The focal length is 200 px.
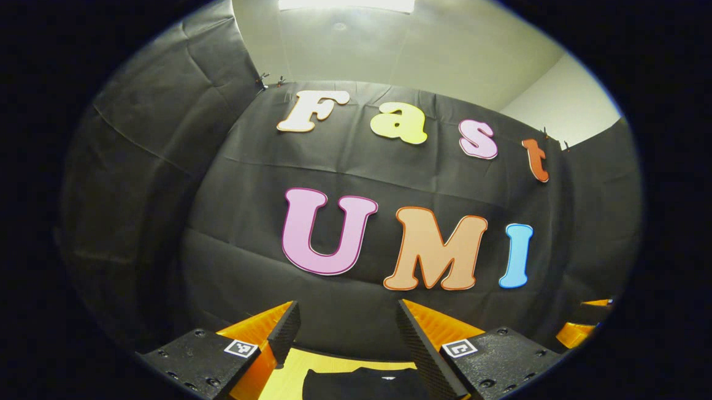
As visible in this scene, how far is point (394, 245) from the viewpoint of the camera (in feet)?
1.760

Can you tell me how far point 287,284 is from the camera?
48.2 cm

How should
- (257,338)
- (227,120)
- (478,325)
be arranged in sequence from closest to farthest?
1. (257,338)
2. (478,325)
3. (227,120)

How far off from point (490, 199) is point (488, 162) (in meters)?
0.176

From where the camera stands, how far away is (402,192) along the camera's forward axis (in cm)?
58.9

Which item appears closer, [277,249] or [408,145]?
[277,249]

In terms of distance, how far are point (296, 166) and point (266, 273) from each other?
40.6 centimetres

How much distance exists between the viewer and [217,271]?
0.474 m

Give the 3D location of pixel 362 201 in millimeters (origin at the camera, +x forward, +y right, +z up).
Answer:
(575, 20, -6)

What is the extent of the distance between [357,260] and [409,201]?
25.4 centimetres

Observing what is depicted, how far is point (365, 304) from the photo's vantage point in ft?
1.581

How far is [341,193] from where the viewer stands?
59.2cm

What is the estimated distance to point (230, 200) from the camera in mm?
573

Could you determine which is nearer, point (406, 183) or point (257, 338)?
point (257, 338)

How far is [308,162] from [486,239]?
679 mm

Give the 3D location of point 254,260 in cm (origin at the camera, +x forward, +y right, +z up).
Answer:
(50.0, -30.3, -20.2)

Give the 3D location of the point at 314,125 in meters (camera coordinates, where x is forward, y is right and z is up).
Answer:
(0.703, -0.159, 0.333)

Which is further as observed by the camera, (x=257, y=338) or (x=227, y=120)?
(x=227, y=120)

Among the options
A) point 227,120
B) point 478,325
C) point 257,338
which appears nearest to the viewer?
point 257,338

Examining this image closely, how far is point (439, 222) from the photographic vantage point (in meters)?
0.555

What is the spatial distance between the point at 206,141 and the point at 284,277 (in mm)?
686

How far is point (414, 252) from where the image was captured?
527 millimetres

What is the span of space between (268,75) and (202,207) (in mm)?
1014
